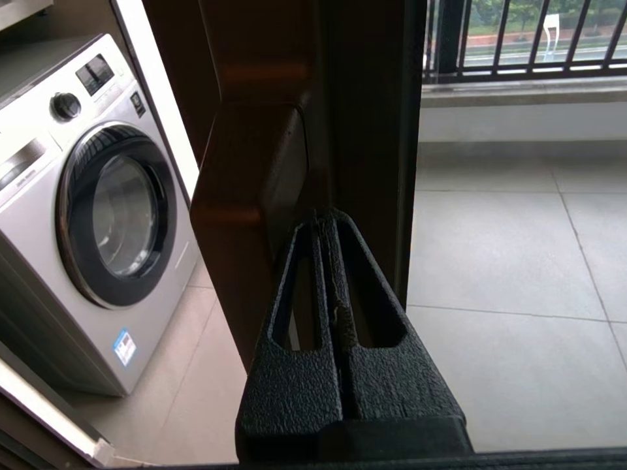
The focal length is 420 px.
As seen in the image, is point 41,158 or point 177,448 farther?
point 177,448

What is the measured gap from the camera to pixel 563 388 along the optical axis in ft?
3.680

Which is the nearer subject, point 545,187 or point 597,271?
point 597,271

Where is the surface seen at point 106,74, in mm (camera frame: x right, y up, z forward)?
(-521, 403, 1007)

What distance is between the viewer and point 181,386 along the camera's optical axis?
121.7 centimetres

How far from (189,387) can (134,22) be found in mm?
1074

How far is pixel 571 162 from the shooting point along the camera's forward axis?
5.746 feet

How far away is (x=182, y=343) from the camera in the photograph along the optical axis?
132.4 centimetres

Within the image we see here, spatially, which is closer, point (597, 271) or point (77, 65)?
point (77, 65)

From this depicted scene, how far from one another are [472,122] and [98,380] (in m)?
1.639

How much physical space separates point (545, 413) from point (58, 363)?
1.274 m

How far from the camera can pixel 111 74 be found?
1020 millimetres

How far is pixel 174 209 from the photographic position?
1.287 metres

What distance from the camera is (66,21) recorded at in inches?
44.01

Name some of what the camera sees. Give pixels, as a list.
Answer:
- handle (248, 196)

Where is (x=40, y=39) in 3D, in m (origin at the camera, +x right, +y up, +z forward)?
(-0.773, 0.554, 1.120)

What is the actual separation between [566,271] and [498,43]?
0.902 meters

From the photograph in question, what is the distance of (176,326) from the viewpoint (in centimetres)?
137.3
